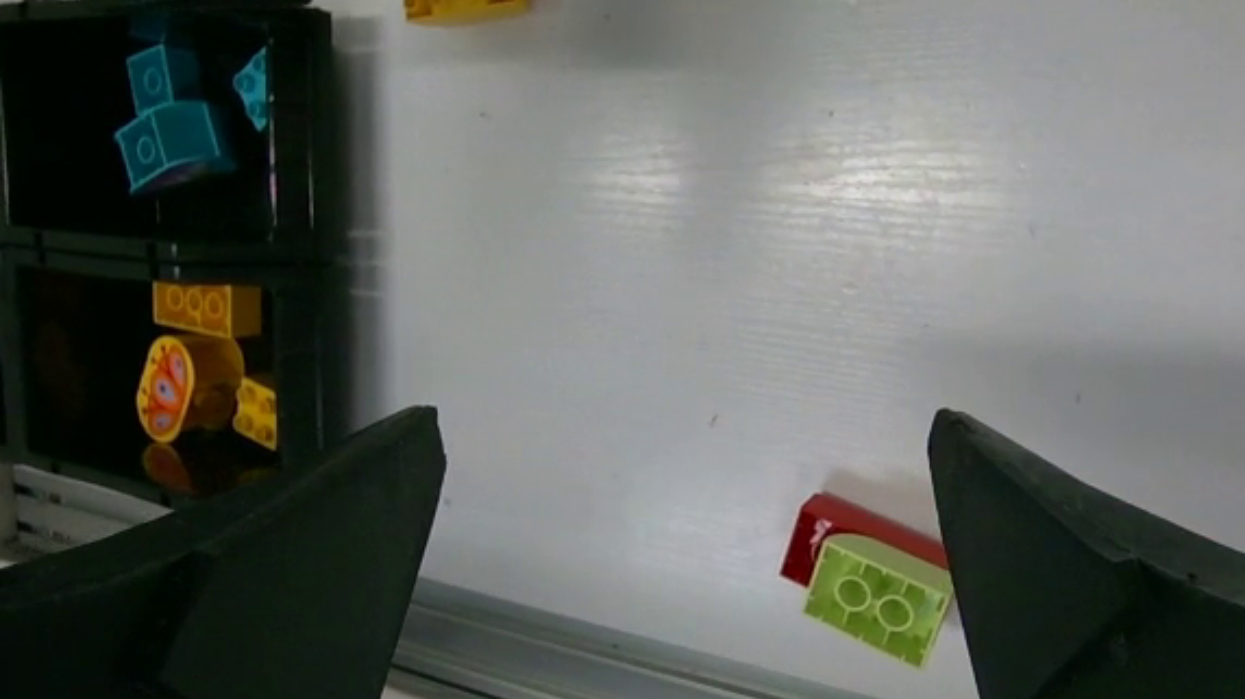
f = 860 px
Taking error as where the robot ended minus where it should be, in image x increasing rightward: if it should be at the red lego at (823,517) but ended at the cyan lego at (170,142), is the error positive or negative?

Negative.

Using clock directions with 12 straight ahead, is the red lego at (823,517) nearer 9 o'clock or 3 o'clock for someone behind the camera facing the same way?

3 o'clock.

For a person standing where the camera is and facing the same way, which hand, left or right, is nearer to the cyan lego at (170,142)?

Left.

